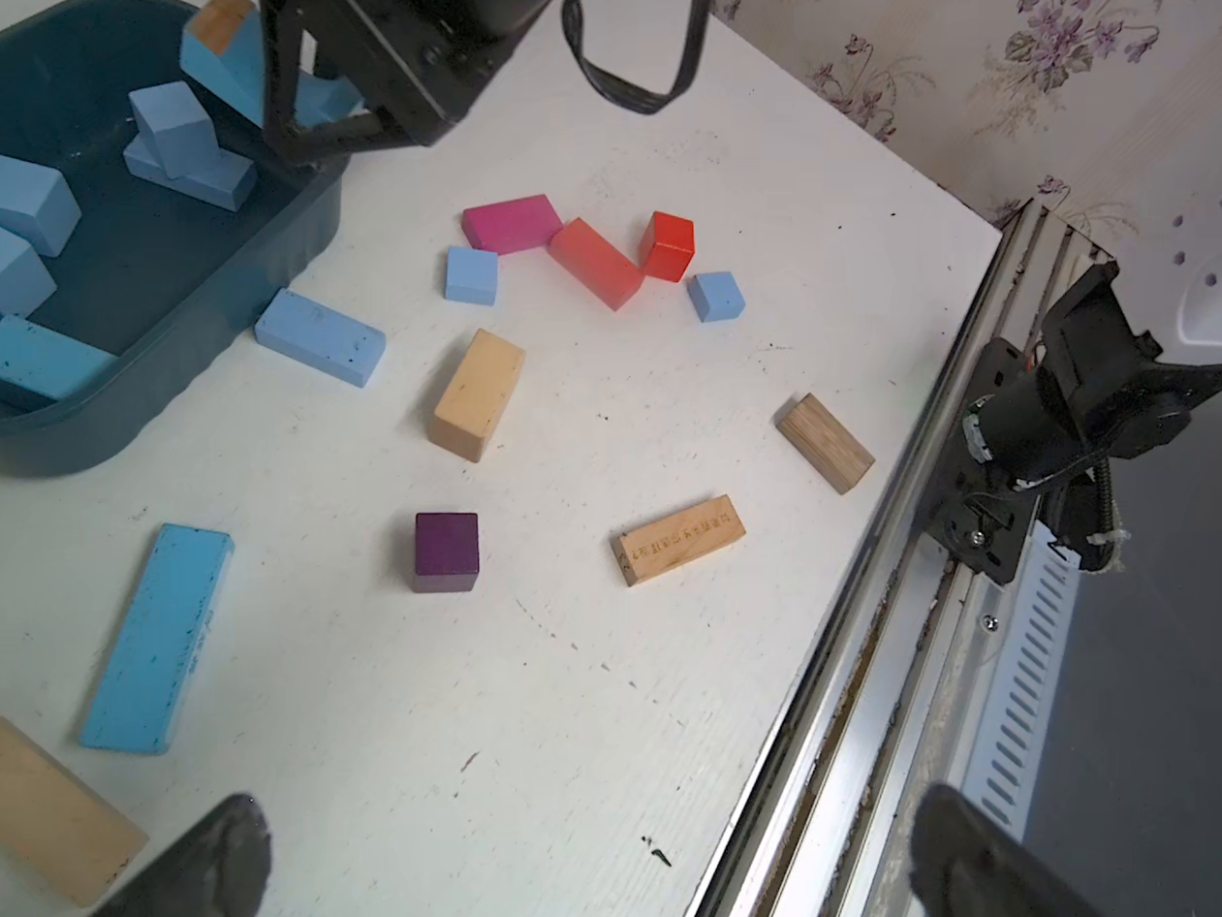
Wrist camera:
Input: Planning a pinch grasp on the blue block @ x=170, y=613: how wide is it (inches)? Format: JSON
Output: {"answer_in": 1.3}
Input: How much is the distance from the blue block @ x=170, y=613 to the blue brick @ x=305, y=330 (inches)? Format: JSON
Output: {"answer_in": 5.8}
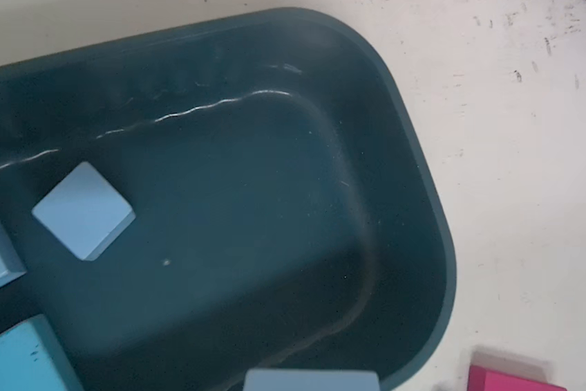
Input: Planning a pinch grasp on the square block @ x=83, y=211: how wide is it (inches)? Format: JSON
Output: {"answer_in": 1.3}
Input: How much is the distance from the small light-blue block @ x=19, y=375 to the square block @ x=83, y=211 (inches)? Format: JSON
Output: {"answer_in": 2.6}
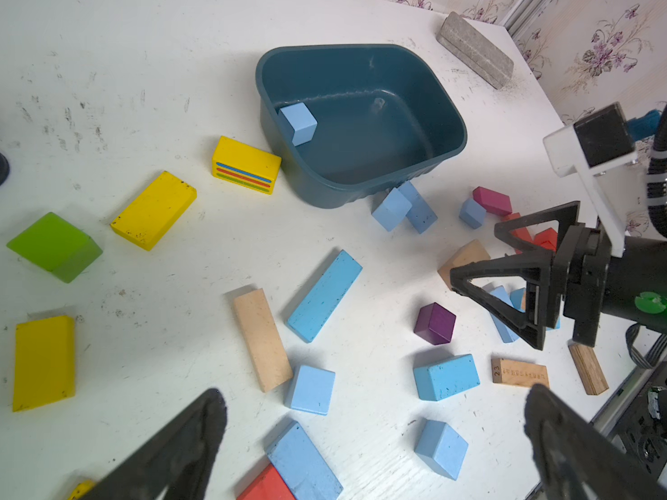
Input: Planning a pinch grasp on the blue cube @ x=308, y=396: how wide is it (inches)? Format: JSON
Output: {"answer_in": 1.3}
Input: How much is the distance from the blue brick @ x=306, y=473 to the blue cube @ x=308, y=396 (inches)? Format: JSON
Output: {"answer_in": 2.0}
